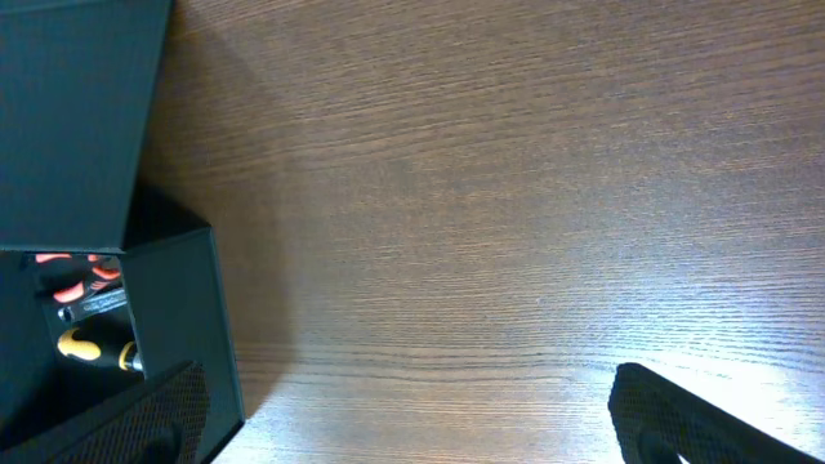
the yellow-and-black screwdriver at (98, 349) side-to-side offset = Left by 26.2 cm
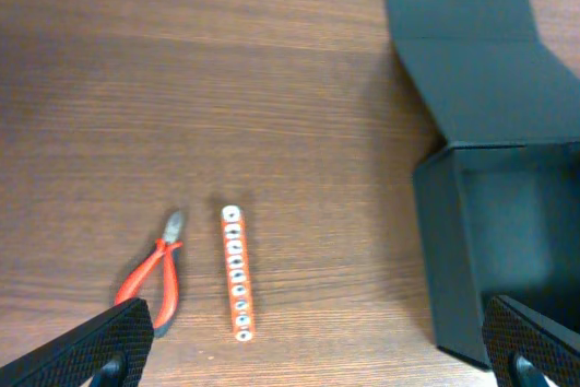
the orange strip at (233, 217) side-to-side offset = Left by 7.9 cm
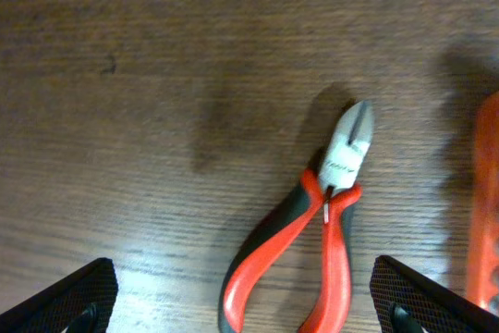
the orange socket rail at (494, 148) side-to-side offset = Right by 8.1 cm
